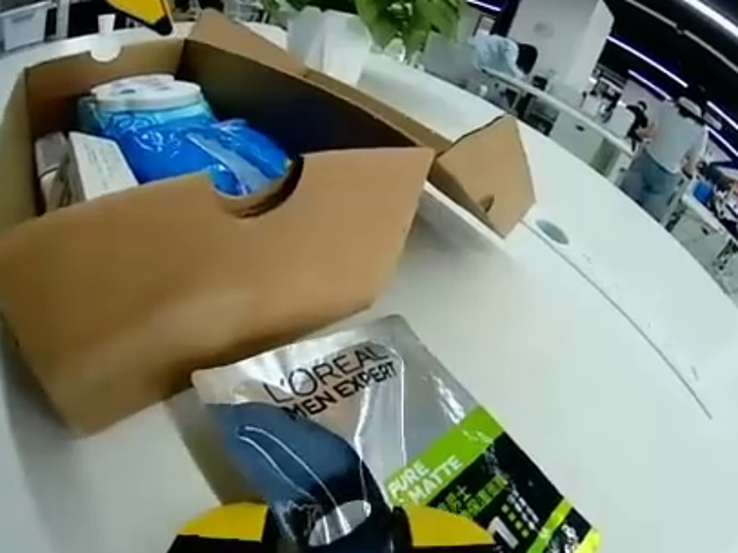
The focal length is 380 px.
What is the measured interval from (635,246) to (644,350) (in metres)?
0.276

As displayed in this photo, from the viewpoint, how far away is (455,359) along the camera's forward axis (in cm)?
19.1

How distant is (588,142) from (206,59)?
3.044m

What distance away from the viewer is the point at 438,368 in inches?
6.55

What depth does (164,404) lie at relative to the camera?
127 mm

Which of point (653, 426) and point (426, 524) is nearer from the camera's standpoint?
point (426, 524)

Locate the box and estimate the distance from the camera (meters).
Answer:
(191, 273), 0.100 meters

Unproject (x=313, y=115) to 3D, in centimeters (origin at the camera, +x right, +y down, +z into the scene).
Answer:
(-2.7, -8.5, 18.7)

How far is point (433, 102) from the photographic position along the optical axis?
674 millimetres

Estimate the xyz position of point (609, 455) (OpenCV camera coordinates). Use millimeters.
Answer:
(141, 96, 170)

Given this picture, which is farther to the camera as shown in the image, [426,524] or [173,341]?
[173,341]

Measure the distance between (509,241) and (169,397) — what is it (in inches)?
11.11

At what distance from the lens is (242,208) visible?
0.103 meters

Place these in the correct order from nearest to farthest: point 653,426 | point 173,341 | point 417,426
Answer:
point 173,341 → point 417,426 → point 653,426

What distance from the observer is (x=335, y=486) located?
0.345ft

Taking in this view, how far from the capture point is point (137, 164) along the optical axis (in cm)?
15.4

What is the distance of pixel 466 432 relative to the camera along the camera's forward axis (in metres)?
0.149

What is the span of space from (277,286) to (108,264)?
6.3cm
